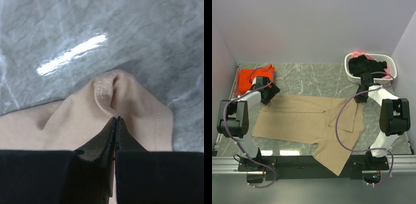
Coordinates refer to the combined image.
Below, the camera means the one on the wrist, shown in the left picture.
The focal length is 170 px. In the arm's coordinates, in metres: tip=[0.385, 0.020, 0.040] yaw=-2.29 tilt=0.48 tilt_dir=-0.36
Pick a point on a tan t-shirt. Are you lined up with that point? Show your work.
Tan t-shirt: at (134, 104)
Where the gripper would land: (121, 111)
Offset right in the picture ≈ 0.013 m
Offset up in the picture ≈ 0.008 m
Picture right, in the arm's axes = (cos(yaw), sin(yaw)) = (cos(-2.29), sin(-2.29)) = (-0.659, -0.752)
Picture up, in the arm's axes = (-sin(yaw), cos(yaw)) = (0.752, -0.659)
Move = offset right × picture right + offset up × picture up = 0.013 × (-0.659, -0.752) + 0.008 × (0.752, -0.659) = (-0.003, -0.015) m
New position = tip + move = (0.385, 0.020) + (-0.003, -0.015) = (0.382, 0.005) m
Distance to move = √((-0.003)² + (-0.015)²) = 0.015 m
Lined up (within 0.02 m)? 0.015 < 0.02, so yes
